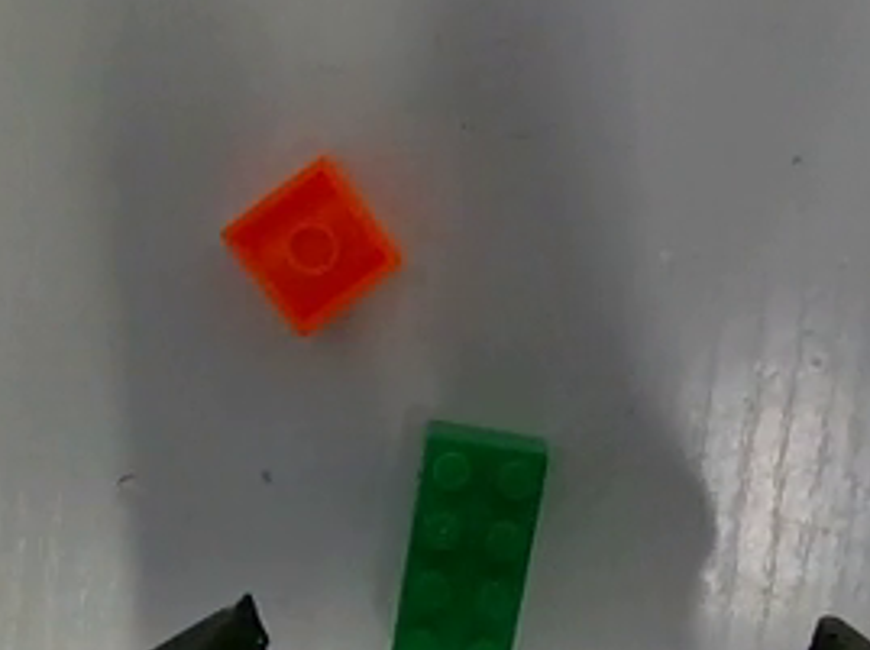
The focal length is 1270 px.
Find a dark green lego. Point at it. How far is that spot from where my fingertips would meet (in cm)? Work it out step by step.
Where the fingertips would meet: pixel (527, 637), depth ≈ 14.9 cm
Dark green lego: pixel (470, 544), depth ≈ 16.4 cm
Ahead = object depth − fingertip depth = 16.4 − 14.9 = 1.5 cm
Right of the fingertips ≈ -0.8 cm
Down from the fingertips ≈ -1.0 cm
Total distance = √(ahead² + right² + down²) = √(1.5² + (-0.8)² + (-1.0)²) = 2.0 cm
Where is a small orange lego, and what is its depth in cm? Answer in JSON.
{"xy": [315, 240], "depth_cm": 15.5}
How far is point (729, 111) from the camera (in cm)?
15.9
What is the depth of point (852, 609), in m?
0.179
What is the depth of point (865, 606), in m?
0.179
